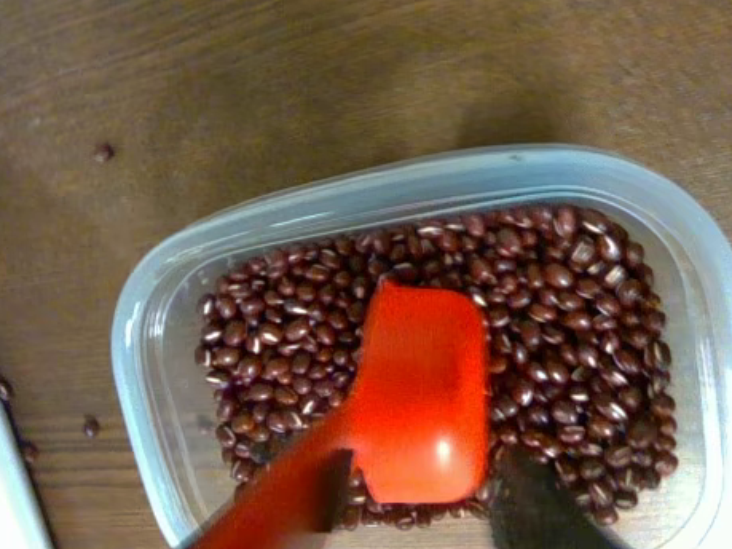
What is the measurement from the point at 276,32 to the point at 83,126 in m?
0.10

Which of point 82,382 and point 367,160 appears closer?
point 367,160

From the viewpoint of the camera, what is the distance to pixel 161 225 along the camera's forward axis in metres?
0.23

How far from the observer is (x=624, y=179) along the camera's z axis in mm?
104

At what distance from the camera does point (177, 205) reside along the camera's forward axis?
0.22 metres

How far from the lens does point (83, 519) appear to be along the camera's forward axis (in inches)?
10.66

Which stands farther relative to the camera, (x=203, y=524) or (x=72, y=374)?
(x=72, y=374)

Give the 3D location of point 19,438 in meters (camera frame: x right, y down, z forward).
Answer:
(-0.174, 0.083, 0.275)

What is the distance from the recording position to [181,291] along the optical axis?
15.3 cm

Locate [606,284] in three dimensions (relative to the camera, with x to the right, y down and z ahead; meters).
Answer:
(0.065, 0.003, 0.133)

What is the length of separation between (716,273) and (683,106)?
87mm

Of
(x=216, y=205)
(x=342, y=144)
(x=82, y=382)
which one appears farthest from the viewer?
(x=82, y=382)

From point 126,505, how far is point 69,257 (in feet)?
0.40

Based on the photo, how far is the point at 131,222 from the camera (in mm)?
233

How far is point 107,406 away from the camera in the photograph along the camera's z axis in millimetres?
254

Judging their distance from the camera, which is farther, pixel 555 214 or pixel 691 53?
pixel 691 53

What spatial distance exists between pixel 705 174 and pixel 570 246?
6.5cm

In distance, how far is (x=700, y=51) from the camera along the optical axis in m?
0.15

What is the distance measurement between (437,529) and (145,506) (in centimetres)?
14.3

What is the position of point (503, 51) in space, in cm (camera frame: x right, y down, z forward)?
(4.7, -7.7, 17.4)

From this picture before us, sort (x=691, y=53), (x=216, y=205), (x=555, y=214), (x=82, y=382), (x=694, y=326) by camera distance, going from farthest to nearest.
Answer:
(x=82, y=382) → (x=216, y=205) → (x=691, y=53) → (x=555, y=214) → (x=694, y=326)

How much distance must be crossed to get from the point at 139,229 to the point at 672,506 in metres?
0.22

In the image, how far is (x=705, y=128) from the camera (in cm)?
15.8
